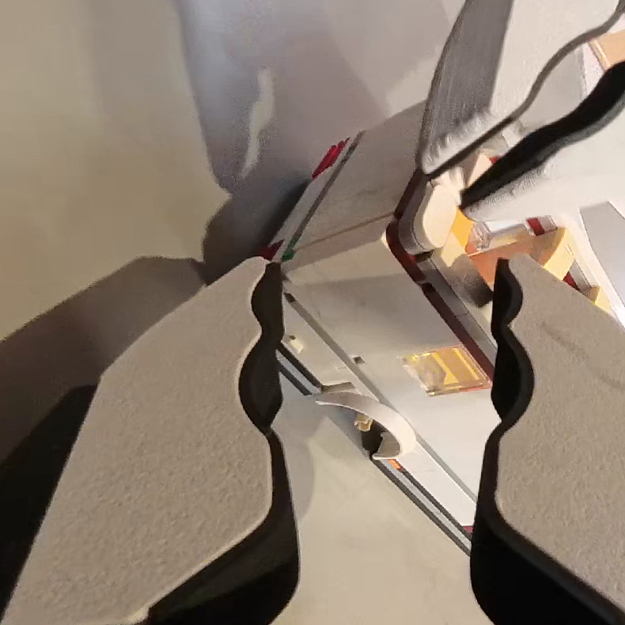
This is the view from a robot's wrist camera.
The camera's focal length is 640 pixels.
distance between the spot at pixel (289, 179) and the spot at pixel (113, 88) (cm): 5.6
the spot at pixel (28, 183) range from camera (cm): 14.2
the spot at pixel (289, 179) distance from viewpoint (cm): 19.7
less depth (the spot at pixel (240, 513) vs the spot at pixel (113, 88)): spot at pixel (240, 513)
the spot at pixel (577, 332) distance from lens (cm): 9.9
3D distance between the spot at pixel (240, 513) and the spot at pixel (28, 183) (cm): 9.7
